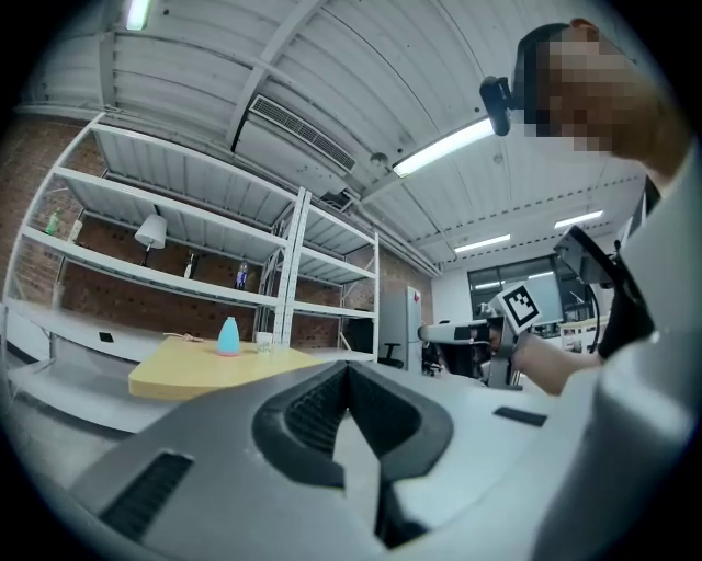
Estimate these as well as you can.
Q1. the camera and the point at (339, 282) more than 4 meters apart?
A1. No.

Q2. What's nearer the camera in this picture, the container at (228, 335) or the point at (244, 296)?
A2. container at (228, 335)

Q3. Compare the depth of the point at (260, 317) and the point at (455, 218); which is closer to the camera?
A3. point at (260, 317)

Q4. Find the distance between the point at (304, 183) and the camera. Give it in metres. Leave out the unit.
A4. 1.84

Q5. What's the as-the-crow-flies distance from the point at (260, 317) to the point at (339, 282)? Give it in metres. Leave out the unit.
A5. 1.00

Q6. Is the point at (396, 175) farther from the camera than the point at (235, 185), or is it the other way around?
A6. point at (396, 175)

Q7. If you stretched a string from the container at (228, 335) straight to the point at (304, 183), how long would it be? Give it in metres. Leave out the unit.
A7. 1.95

